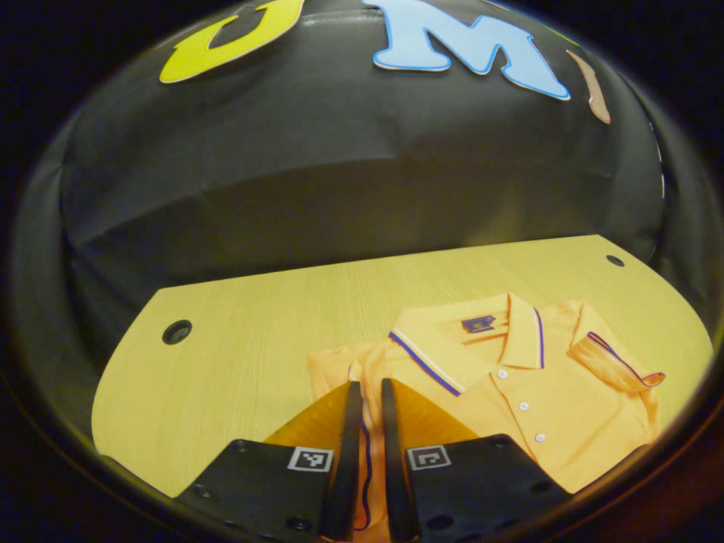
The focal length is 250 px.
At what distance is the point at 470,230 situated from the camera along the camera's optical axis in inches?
15.21

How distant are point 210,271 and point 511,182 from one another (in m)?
0.577

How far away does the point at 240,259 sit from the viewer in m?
0.382

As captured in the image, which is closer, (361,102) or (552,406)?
(552,406)

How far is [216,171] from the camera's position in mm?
295

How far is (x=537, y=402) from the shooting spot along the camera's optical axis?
0.440ft

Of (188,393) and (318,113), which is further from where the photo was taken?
(318,113)

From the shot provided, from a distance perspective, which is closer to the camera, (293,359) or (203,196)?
(293,359)

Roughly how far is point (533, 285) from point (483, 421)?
0.231 m

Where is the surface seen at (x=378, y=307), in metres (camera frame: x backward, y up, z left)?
(-0.271, -0.046, -0.018)

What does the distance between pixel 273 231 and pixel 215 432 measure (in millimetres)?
322

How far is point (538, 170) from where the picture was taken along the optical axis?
334 mm

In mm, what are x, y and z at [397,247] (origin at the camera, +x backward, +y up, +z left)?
(-392, 45, -58)

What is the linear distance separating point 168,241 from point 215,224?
0.123 meters

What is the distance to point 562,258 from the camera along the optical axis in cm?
33.1

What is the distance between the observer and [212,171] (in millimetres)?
294

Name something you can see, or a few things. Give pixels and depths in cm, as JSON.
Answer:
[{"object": "orange short-sleeved polo shirt", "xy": [535, 392], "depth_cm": 14.3}, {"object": "pale wooden counter", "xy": [249, 332], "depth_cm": 24.8}, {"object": "small dark collar label", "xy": [477, 324], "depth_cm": 22.7}]

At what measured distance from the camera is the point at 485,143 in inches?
12.02
